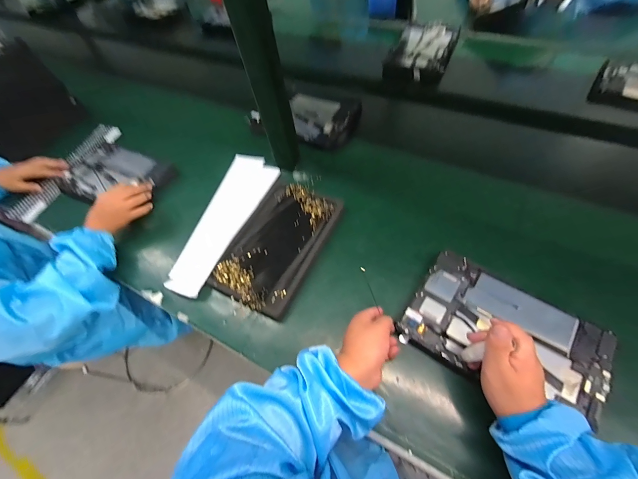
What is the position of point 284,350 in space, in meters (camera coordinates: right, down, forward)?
(-0.052, 0.165, 0.442)

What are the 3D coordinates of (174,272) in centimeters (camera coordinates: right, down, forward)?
(-26.1, 6.0, 53.8)

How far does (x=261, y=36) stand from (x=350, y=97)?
0.371 m

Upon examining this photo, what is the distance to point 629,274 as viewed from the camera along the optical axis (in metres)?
0.468

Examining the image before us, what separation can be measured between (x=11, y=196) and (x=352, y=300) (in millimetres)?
819

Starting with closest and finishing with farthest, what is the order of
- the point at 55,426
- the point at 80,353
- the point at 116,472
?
the point at 80,353, the point at 116,472, the point at 55,426

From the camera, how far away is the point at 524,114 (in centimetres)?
67.2

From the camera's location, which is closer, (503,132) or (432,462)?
(432,462)

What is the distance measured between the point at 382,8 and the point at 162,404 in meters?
1.633

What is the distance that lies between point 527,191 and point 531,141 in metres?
0.175

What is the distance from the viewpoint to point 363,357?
360 mm

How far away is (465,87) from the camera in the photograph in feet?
3.435

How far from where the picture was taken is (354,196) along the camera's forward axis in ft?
1.976

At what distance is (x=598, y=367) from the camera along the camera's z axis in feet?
1.194

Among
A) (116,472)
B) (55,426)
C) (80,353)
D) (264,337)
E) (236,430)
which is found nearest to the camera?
(236,430)

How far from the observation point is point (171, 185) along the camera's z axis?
0.648 m

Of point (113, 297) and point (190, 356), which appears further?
point (190, 356)

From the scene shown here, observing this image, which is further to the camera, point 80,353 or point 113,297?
point 80,353

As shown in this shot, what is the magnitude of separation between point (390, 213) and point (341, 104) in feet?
1.090

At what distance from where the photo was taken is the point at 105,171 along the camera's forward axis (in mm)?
682

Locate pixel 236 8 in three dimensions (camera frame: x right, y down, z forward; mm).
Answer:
(-108, -302, 388)

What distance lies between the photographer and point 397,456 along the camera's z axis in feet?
1.203

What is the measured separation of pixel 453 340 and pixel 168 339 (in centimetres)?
82.1
